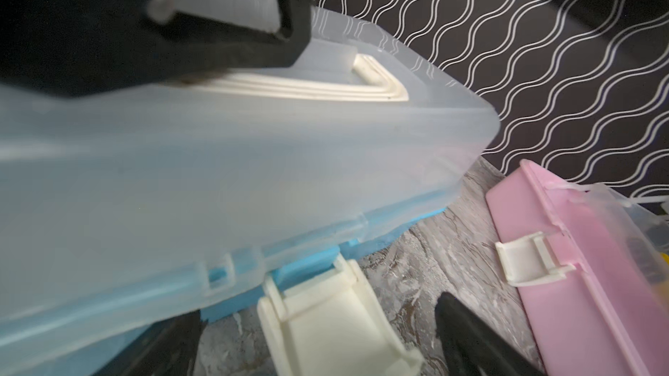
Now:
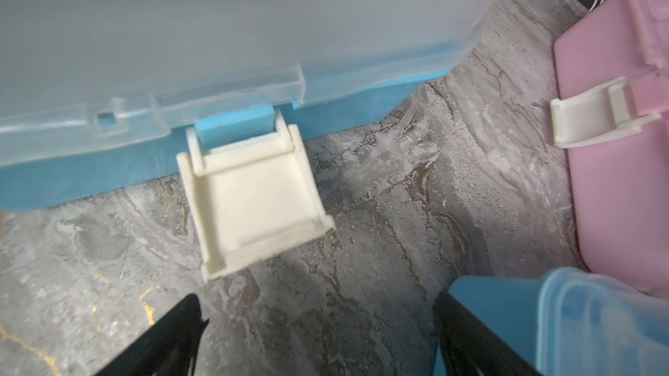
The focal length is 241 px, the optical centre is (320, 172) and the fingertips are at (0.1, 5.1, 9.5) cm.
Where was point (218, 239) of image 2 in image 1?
out of view
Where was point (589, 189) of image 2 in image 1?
[544, 327]
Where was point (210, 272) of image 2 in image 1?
out of view
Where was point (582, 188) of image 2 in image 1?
[539, 326]
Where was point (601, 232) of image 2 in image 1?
[566, 373]
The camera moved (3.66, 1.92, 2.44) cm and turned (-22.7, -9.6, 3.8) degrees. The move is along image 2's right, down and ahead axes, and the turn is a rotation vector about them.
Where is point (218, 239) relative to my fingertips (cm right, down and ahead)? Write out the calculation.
In image 1: out of view, so can't triangulate
Estimated depth ≈ 9.6 cm
Right of the camera ≈ -4.1 cm
Down from the camera ≈ 2.5 cm
Offset = (right, down, depth) − fingertips = (-4.1, 2.5, 9.6) − (0.1, 5.1, 9.5) = (-4.2, -2.6, 0.1) cm
Is that point where the fingertips would close? no
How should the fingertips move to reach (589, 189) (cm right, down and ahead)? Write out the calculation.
In image 1: (544, 327)
Lens distortion: small, but non-square pixels can throw off triangulation
Estimated depth ≈ 20.8 cm
Right of the camera = (x − centre x) × depth / focal length = (589 − 320) × 20.8 / 241 = 23.2 cm
Down from the camera = (y − centre y) × depth / focal length = (189 − 172) × 20.8 / 241 = 1.5 cm
Offset = (right, down, depth) − fingertips = (23.2, 1.5, 20.8) − (0.1, 5.1, 9.5) = (23.1, -3.6, 11.3) cm
Is that point where the fingertips would close? no
